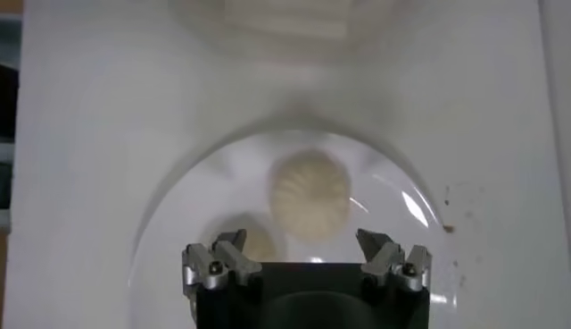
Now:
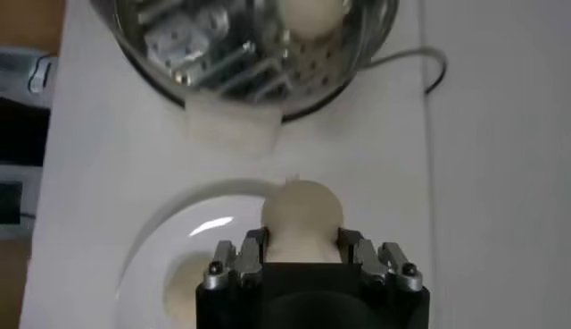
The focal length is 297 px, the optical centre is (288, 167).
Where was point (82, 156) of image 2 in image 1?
[70, 86]
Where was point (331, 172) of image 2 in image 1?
[414, 96]
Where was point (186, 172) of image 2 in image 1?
[215, 104]
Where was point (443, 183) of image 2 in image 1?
out of view
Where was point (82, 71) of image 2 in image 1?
out of view
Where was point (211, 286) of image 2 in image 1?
on the gripper
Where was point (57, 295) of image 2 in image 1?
[51, 278]
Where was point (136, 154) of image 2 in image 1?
[143, 81]
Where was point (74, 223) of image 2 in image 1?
[66, 178]
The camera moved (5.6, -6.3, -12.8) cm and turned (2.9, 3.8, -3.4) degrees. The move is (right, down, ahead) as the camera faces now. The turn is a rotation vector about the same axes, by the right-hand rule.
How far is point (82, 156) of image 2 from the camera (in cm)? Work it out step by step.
In image 1: (70, 86)
Lens distortion: small
With the camera's turn undone = (70, 86) rotated by (-2.9, -3.8, 3.4) degrees = (47, 84)
Disparity in y = 84 - 156 = -72 px
Pixels from centre = 84 - 167 = -83 px
Depth = (focal length * move down - pixels from centre * move ahead) / disparity = (297 * (-6.3) - (-83) * (-12.8)) / (-72) = (-1871.1 - 1062.4) / (-72) = -2933.5 / (-72) = 40.7 cm
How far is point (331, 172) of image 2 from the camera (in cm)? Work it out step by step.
In image 1: (414, 96)
Lens distortion: small
With the camera's turn undone = (414, 96) rotated by (-2.9, -3.8, 3.4) degrees = (394, 120)
Disparity in x = 394 - 331 = 63 px
Pixels from centre = 394 - 288 = 106 px
Depth = (focal length * move right - pixels from centre * move ahead) / disparity = (297 * 5.6 - 106 * (-12.8)) / 63 = (1663.2 - (-1356.8)) / 63 = 3020 / 63 = 47.9 cm
